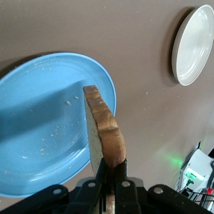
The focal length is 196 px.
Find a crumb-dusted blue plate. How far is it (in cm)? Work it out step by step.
Position in the image: (13, 138)
Endpoints: (0, 195), (77, 54)
Size in pixels = √((77 − 0)² + (195 − 54)²) = 161 px
True size ≈ 19.5 cm
Depth = focal length × true size ÷ size in pixels = 196 × 19.5 ÷ 161 = 23.7 cm
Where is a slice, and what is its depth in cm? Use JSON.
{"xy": [103, 132], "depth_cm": 14.9}
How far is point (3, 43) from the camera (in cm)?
20.2
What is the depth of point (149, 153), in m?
0.58
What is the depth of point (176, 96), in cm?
57.9
